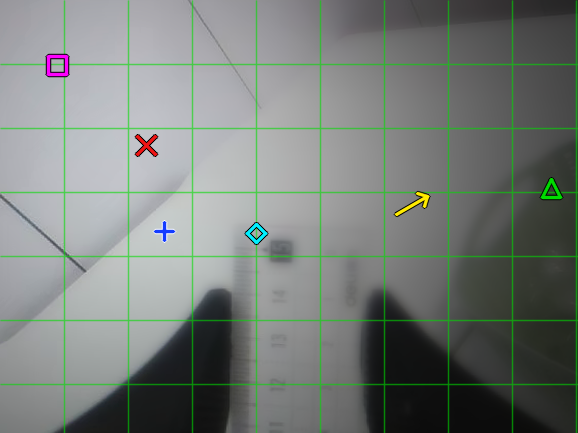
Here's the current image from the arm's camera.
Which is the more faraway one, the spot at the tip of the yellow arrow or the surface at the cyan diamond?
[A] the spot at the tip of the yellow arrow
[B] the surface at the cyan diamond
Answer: A
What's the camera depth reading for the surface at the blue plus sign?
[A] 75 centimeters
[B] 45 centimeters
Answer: A
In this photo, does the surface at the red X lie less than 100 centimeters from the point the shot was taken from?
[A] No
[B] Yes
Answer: B
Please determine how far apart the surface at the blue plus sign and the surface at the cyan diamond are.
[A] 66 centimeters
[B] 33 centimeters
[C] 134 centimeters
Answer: A
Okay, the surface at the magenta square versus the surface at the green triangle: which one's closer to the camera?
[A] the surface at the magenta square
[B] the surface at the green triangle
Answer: B
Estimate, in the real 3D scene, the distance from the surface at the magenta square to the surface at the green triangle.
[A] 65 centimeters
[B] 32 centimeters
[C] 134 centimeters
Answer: A
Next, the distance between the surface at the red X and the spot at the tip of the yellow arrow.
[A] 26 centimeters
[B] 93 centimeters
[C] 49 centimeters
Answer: C
